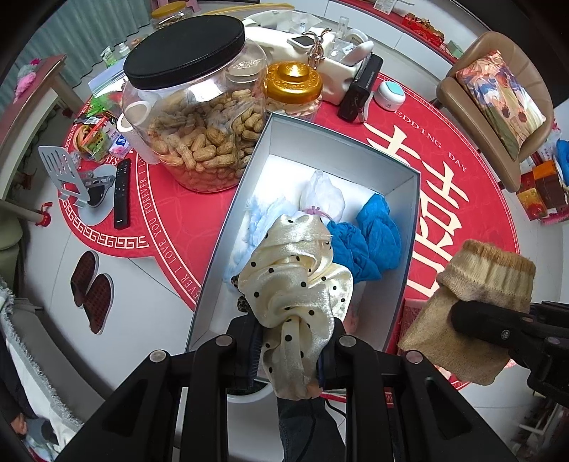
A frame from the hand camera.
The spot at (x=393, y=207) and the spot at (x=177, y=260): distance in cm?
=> 31.8 centimeters
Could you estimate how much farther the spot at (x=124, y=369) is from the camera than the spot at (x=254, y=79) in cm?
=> 44.7 centimeters
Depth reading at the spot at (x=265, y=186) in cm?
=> 30.9 centimeters
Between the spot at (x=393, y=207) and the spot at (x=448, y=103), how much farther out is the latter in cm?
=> 15.8 centimeters
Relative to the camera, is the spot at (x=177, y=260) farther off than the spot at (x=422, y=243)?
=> nope
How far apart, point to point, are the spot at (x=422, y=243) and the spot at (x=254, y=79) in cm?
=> 34.8 centimeters
